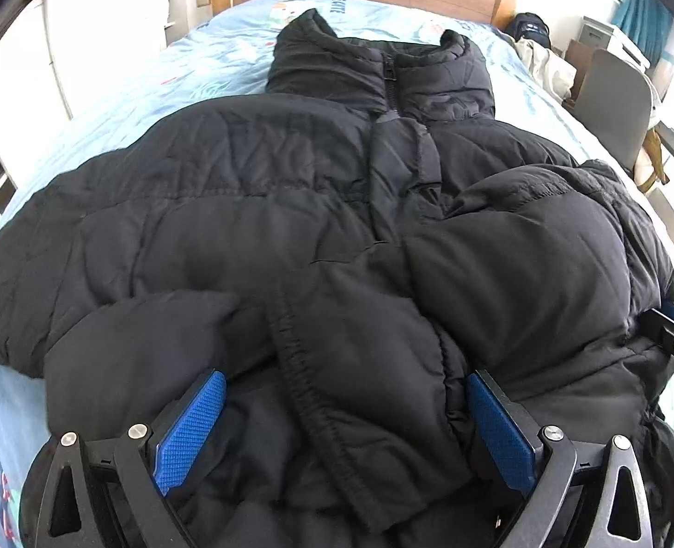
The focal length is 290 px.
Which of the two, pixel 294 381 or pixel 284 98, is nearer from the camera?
pixel 294 381

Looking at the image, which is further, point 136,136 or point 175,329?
point 136,136

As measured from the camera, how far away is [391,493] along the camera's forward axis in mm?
69

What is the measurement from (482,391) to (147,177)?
0.786 feet

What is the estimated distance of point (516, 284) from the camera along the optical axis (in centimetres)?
9.0

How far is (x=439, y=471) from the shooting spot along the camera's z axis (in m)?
0.073

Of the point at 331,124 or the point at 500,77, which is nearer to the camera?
the point at 331,124

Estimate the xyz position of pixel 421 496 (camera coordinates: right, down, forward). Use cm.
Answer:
(2.8, 7.3, 6.9)

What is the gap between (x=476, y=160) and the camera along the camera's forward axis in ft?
0.656

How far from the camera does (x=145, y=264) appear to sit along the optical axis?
0.133m

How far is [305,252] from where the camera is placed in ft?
0.464

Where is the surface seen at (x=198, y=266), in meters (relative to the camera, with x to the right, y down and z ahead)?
(-0.071, -0.005, 0.133)

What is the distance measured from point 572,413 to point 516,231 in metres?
0.075

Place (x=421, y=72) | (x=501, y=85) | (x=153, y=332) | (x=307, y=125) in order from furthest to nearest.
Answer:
(x=501, y=85) > (x=421, y=72) > (x=307, y=125) > (x=153, y=332)

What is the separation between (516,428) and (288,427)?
0.074 metres

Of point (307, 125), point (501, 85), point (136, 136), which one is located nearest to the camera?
point (307, 125)

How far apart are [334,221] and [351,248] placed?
0.022m

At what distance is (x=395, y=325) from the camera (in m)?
0.092

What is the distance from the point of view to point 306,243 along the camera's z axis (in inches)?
5.72

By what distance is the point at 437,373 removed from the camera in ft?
0.292

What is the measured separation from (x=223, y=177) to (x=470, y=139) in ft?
0.666

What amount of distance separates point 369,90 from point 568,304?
0.884 feet

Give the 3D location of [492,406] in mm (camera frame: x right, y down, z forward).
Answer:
(50, 42, 75)
